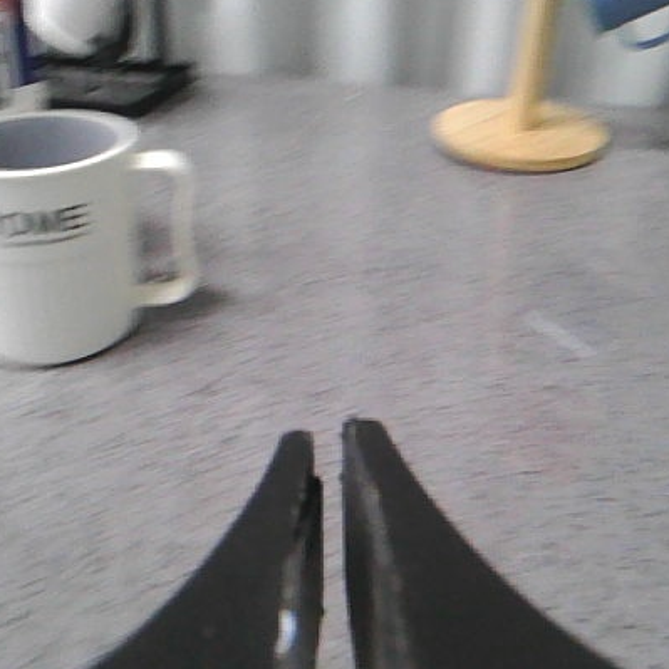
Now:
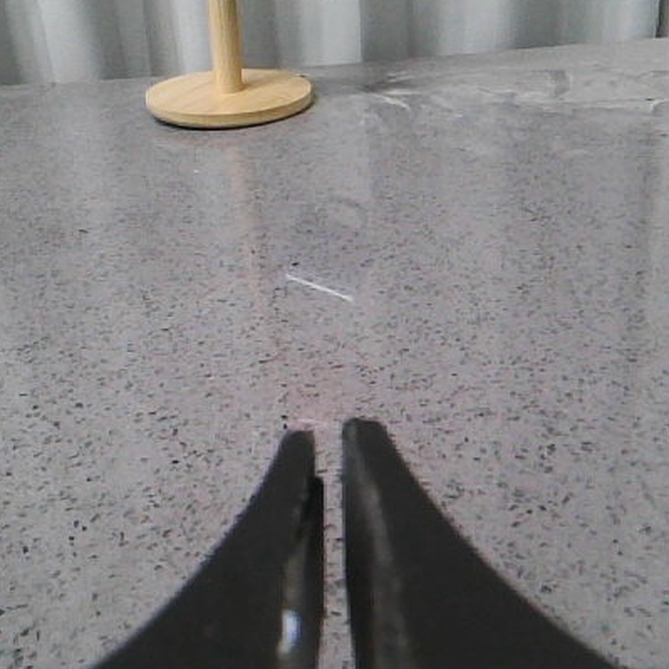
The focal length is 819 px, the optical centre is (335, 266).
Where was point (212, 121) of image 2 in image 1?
[498, 162]
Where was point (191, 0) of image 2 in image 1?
[496, 17]
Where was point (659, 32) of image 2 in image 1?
out of view
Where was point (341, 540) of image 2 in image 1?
moved
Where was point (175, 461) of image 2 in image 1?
hidden
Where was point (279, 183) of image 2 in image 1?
[559, 255]
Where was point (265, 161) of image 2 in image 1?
[547, 223]
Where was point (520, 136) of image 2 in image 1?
out of view
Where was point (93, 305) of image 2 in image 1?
[374, 366]
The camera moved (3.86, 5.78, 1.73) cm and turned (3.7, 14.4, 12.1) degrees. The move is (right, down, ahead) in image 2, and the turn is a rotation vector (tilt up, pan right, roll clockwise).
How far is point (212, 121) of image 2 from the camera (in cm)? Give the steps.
Same point in image 1: (498, 162)
Lens distortion: small
Without the rotation = (498, 162) rotated by (-3.7, -14.4, -12.1) degrees = (272, 207)
Shift in y = 207 - 121 = 86 px
Pixels from centre = 207 - 266 = -59 px
Depth = (focal length * move down - pixels from centre * move ahead) / shift = (819 * 5.78 - (-59) * 1.73) / 86 = (4733.82 - (-102.07)) / 86 = 4835.89 / 86 = 56.2 cm
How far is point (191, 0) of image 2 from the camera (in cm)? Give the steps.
Same point in image 1: (496, 17)
Lens distortion: small
Without the rotation = (496, 17) rotated by (-3.7, -14.4, -12.1) degrees = (240, 70)
Shift in y = 70 - 0 = 70 px
Pixels from centre = 70 - 266 = -196 px
Depth = (focal length * move down - pixels from centre * move ahead) / shift = (819 * 5.78 - (-196) * 1.73) / 70 = (4733.82 - (-339.08)) / 70 = 5072.9 / 70 = 72.5 cm
